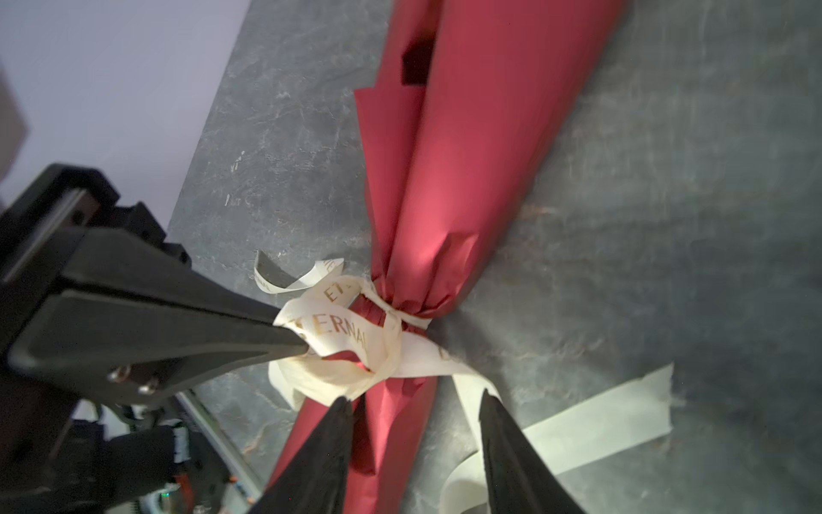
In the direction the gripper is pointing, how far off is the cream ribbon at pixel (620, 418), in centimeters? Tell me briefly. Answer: 4.0 cm.
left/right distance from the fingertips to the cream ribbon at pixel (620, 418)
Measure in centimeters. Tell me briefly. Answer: 11.6 cm to the right, roughly.
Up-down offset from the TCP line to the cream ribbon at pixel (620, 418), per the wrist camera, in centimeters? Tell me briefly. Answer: A correction of 6.5 cm down.
